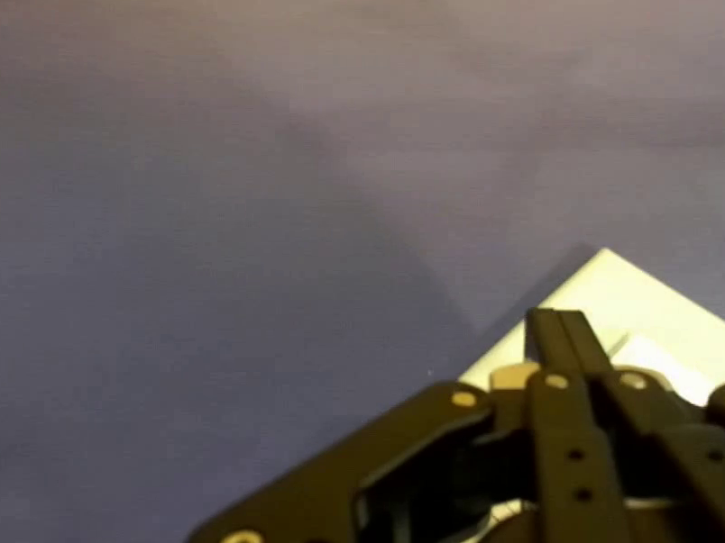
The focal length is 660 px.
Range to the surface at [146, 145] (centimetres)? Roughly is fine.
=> 29
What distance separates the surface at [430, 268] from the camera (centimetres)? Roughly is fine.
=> 24
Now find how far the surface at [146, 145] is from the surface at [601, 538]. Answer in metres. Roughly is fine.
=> 0.26
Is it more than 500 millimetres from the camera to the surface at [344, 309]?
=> No
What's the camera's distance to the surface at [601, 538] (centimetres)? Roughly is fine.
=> 8
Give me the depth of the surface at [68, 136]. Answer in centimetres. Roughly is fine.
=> 29
